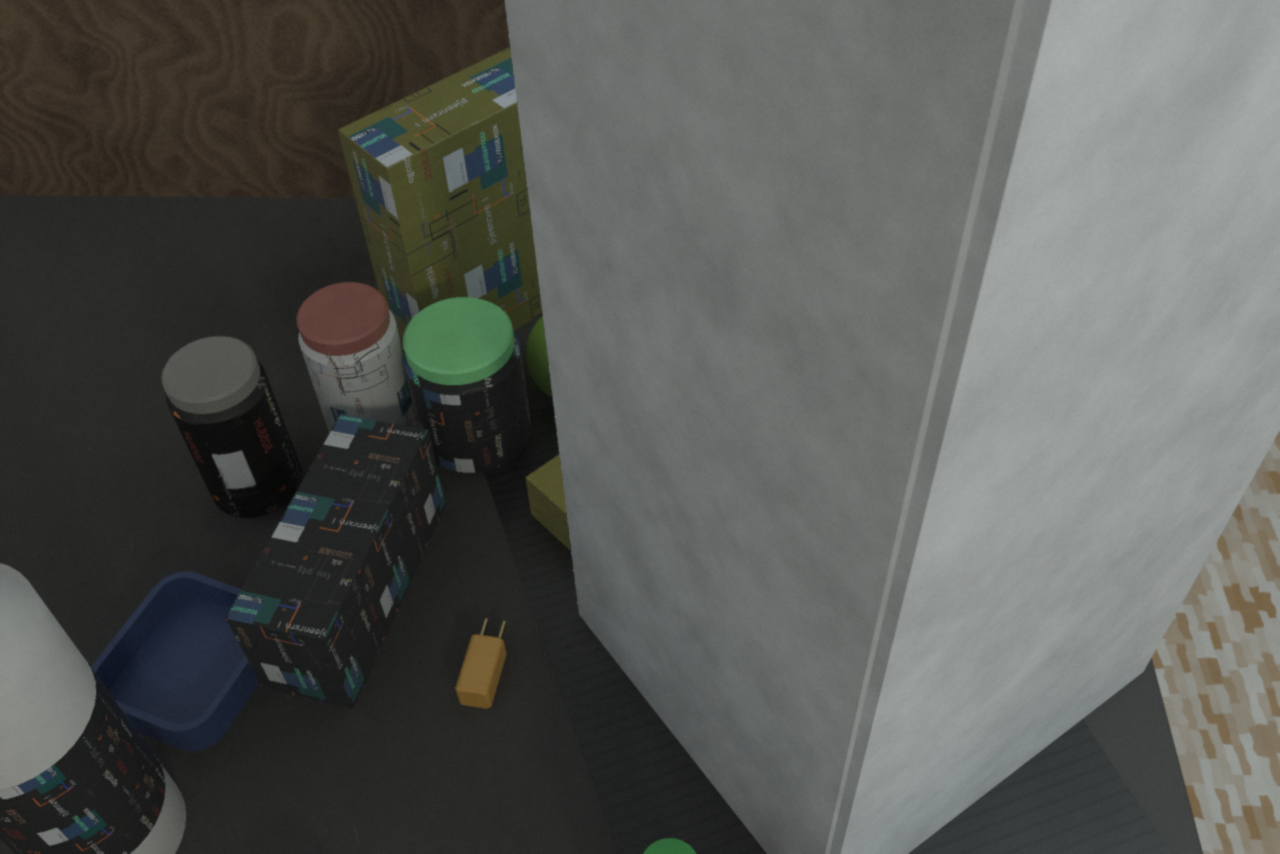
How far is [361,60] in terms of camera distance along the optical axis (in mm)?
1052

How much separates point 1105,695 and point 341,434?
54.2cm

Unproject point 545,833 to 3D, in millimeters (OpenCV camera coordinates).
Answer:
(-58, 251, 745)

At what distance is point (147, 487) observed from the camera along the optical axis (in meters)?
0.935

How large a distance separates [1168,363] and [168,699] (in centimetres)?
65.8

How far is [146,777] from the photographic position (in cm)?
70.0

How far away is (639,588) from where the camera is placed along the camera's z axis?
70.4 cm

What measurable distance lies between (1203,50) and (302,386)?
806 millimetres

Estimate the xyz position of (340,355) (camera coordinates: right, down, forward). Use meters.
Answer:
(-0.210, -0.050, 0.846)

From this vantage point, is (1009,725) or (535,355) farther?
(535,355)

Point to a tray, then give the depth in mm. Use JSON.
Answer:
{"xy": [179, 663], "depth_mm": 828}

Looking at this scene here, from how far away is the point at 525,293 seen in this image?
1.020m

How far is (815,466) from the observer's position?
0.455 meters

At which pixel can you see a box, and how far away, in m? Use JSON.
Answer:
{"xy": [447, 195], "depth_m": 0.896}

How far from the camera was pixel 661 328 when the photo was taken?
0.514 meters

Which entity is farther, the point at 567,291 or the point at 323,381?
the point at 323,381

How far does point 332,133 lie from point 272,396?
0.352 m

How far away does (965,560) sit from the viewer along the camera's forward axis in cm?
46.5
